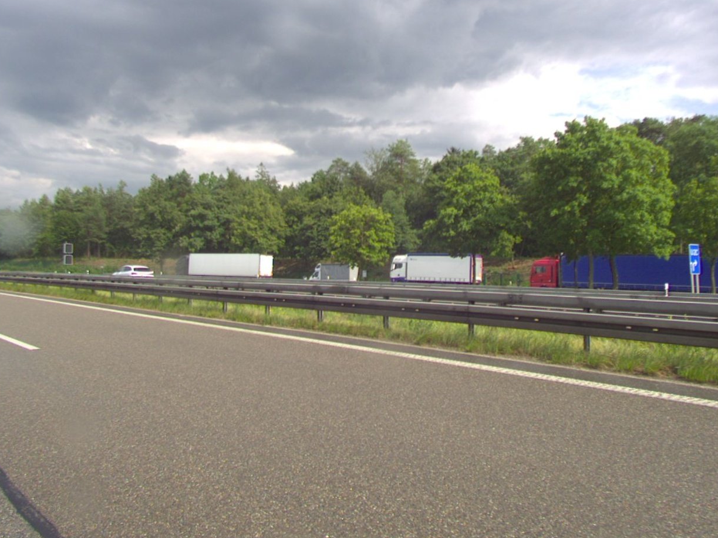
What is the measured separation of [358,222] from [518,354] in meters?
43.6

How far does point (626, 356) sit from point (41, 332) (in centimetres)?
1143

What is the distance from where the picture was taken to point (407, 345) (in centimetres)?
998

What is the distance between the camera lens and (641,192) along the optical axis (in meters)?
34.4

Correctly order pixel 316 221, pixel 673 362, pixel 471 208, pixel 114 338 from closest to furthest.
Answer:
1. pixel 673 362
2. pixel 114 338
3. pixel 471 208
4. pixel 316 221

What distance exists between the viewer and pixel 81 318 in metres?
16.1

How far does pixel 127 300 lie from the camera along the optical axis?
20.7m

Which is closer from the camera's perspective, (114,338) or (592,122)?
(114,338)

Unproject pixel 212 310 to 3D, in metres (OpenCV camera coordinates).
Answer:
(-4.10, 1.11, 16.25)

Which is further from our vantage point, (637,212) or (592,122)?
(592,122)

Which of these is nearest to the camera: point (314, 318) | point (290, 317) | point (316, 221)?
point (314, 318)

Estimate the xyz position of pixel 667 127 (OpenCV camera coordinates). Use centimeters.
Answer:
(4099, -1833, 7969)

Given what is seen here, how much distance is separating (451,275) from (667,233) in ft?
86.7

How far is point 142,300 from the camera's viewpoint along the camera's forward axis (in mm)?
20926

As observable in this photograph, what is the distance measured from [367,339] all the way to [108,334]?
5.60 m

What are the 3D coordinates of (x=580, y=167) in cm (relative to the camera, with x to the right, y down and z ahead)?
(1364, -612, 3668)

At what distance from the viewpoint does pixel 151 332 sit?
39.8 feet

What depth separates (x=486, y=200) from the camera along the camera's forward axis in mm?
42421

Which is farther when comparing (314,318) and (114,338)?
(314,318)

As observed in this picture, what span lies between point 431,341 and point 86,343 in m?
6.32

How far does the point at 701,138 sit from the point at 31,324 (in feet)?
192

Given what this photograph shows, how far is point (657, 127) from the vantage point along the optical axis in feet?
263

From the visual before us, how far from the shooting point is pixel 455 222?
138 ft
